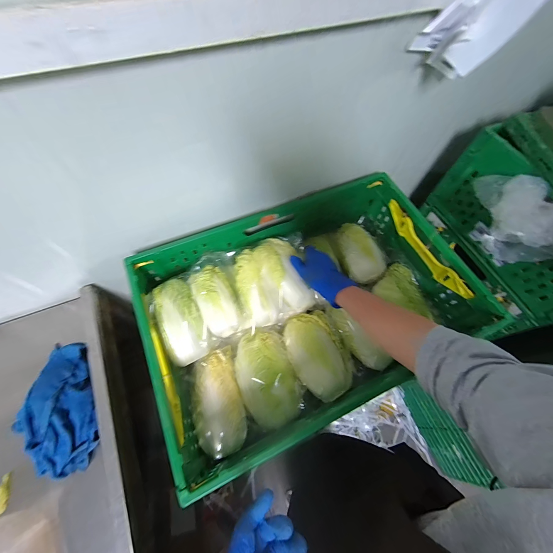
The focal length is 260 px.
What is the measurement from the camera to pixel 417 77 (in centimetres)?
44.7

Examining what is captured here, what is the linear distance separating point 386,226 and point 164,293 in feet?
1.88

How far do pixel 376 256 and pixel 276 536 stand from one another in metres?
0.57

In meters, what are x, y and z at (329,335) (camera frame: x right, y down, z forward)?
(0.122, 0.134, 0.591)

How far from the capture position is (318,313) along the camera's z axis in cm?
61.0

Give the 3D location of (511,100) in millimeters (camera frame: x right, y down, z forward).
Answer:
(760, -570, 836)

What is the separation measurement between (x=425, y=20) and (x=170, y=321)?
0.60 m

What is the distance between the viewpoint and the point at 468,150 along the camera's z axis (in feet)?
2.04

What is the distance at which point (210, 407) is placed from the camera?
483 millimetres

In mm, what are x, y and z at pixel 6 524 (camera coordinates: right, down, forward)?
(-394, 362, 377)

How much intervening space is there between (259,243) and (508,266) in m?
0.61

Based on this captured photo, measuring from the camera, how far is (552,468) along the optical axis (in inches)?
6.29

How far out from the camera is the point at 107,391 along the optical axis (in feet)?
1.53

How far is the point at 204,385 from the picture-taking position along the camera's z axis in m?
0.50

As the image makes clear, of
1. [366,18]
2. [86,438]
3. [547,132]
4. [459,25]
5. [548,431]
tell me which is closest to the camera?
[548,431]

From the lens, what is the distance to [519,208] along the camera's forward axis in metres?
0.49

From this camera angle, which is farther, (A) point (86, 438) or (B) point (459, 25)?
(A) point (86, 438)

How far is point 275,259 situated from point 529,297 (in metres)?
0.61

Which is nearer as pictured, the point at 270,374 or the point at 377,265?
the point at 270,374

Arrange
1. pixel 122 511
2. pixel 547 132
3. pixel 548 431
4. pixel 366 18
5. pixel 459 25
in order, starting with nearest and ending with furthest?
1. pixel 548 431
2. pixel 366 18
3. pixel 459 25
4. pixel 122 511
5. pixel 547 132

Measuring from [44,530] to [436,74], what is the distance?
0.99 m

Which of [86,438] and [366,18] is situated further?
[86,438]

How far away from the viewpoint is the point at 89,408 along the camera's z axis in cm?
45.5
